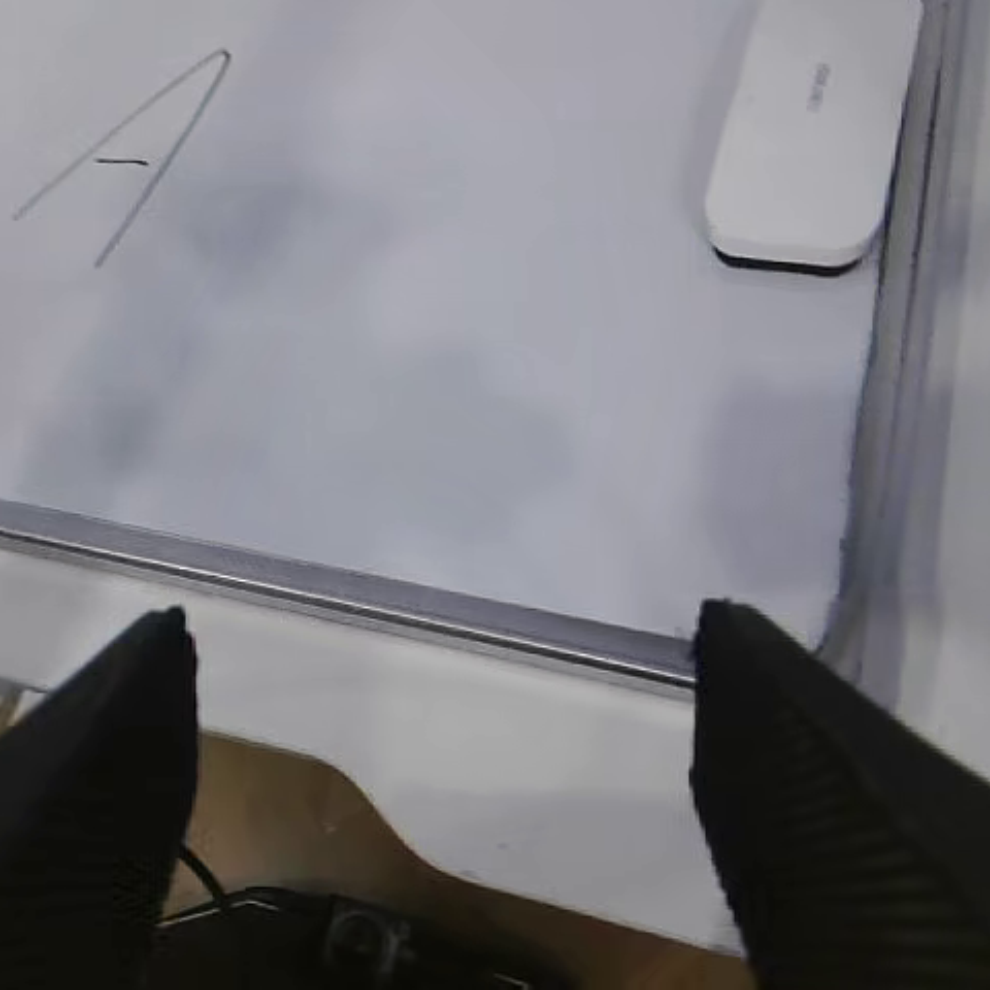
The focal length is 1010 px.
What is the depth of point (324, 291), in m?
0.433
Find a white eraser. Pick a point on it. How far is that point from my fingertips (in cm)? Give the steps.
Where the fingertips would meet: pixel (438, 669), depth ~ 12.1 cm
White eraser: pixel (807, 145), depth ~ 37.0 cm
Forward = object depth - fingertip depth = 37.0 - 12.1 = 24.9 cm
Right of the fingertips ~ 13.2 cm
Down from the fingertips ~ -13.9 cm
Total distance = sqrt(forward**2 + right**2 + down**2) = sqrt(24.9**2 + 13.2**2 + (-13.9)**2) = 31.4 cm
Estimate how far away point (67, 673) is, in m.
0.378
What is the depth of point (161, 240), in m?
0.470
